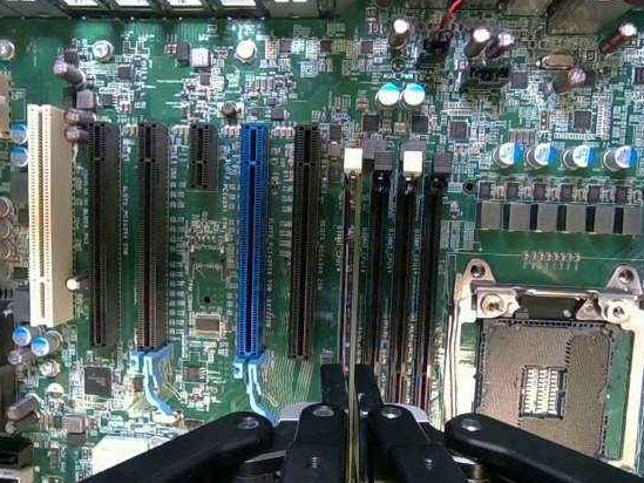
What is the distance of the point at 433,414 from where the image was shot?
18.5cm

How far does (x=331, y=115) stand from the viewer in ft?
0.595

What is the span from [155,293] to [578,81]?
0.176m

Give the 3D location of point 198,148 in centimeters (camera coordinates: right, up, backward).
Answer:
(-4.8, 3.6, -17.7)

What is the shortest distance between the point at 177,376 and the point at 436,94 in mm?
155

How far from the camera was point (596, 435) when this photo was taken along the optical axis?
0.598 ft

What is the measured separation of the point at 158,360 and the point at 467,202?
5.39 inches

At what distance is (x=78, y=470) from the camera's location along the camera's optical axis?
0.196 metres

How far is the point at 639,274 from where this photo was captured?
0.179 m

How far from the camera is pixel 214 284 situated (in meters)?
0.188

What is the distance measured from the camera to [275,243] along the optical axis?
185mm

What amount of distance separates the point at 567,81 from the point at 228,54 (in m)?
0.127

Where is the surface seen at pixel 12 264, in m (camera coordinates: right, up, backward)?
(-0.131, -0.010, -0.190)

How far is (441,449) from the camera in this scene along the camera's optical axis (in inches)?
3.58

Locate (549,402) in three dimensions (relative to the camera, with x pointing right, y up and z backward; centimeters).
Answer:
(9.0, -6.4, -18.2)

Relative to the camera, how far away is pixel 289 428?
0.111 meters

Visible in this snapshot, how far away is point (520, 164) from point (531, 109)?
21 mm

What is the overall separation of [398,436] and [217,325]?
0.352 ft
